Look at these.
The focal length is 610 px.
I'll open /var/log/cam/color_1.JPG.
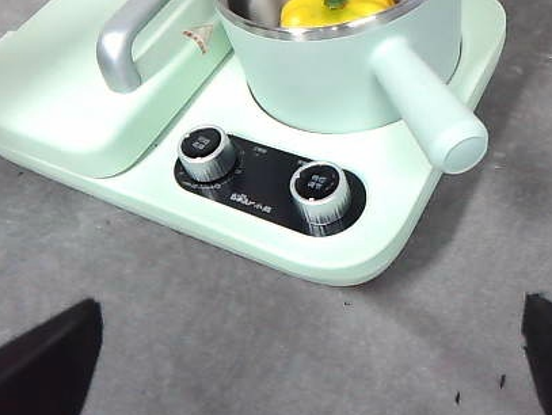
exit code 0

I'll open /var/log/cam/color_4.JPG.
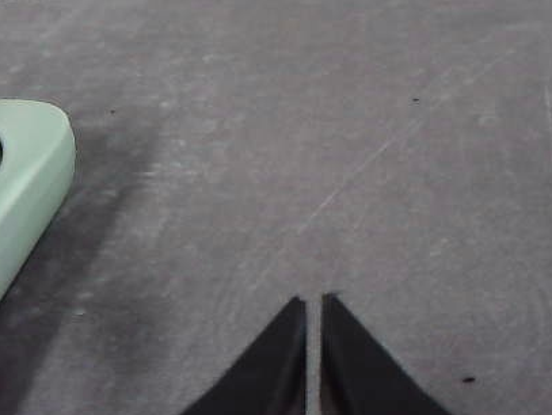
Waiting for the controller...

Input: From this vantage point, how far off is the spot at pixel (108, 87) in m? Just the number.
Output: 0.495
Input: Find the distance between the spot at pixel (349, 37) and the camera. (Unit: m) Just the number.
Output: 0.543
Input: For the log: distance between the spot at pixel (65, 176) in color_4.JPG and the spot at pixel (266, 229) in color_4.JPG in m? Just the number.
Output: 0.109
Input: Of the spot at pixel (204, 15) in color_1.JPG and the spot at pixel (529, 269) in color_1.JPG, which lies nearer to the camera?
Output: spot at pixel (529, 269) in color_1.JPG
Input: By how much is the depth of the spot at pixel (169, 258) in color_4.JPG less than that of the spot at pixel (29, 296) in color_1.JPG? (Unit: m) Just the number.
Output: 0.124
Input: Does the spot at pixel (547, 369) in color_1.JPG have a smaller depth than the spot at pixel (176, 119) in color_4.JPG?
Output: yes
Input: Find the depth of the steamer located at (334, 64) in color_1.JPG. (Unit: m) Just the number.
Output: 0.342
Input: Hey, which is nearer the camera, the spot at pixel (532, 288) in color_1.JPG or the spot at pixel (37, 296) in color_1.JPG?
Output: spot at pixel (532, 288) in color_1.JPG
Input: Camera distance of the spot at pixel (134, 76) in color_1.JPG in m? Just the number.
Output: 0.409
